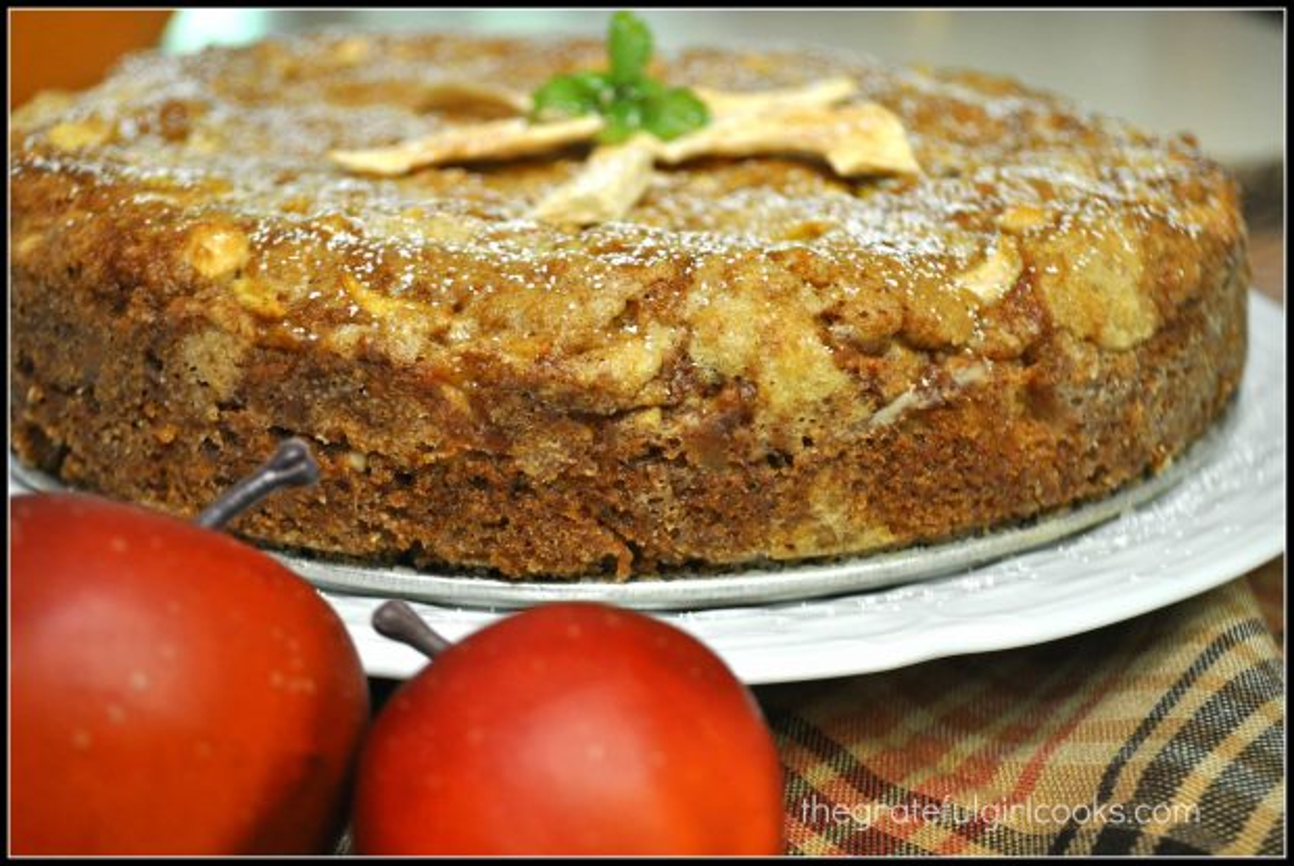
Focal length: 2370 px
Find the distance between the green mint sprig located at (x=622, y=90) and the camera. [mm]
561 millimetres.
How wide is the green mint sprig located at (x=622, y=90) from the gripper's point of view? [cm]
3.8 centimetres.
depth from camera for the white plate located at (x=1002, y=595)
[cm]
46.6 centimetres.
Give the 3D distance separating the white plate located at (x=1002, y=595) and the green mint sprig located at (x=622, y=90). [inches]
6.5 inches.
